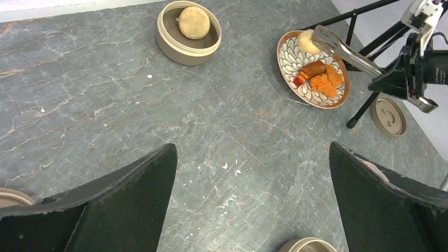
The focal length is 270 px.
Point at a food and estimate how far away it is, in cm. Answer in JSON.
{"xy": [194, 19], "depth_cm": 48.5}
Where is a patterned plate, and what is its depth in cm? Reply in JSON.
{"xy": [293, 58], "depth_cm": 62.7}
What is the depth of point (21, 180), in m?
0.33
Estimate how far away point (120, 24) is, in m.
0.47
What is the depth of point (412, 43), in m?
0.43
